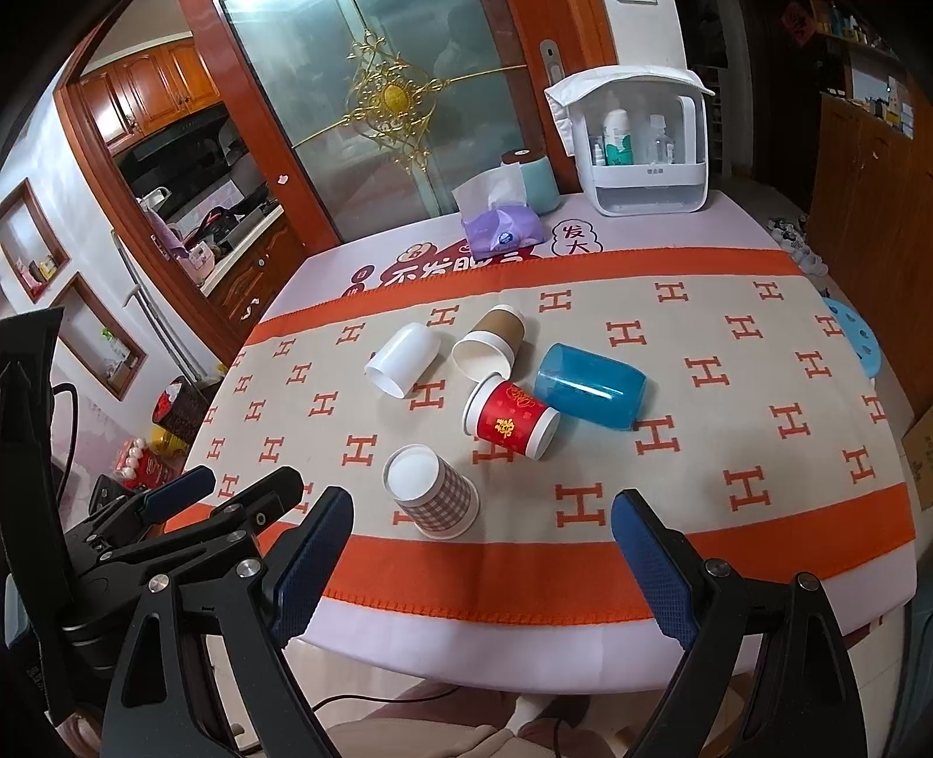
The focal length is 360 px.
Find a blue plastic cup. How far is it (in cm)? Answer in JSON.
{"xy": [594, 388], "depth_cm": 34.2}
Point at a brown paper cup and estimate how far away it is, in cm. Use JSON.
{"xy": [487, 351], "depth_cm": 41.0}
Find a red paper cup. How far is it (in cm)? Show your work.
Position in the image: (500, 411)
Opposite edges: (497, 444), (524, 390)
Span in pixels = √((524 - 497)² + (444 - 390)²) = 60 px
Real span ≈ 6.0 cm
Distance = focal length · real span / span in pixels = 360 · 6.0 / 60 = 36.0 cm
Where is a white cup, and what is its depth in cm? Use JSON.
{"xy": [403, 359], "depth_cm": 44.9}
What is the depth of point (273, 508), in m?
0.130
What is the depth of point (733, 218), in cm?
54.6
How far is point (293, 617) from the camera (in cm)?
7.1
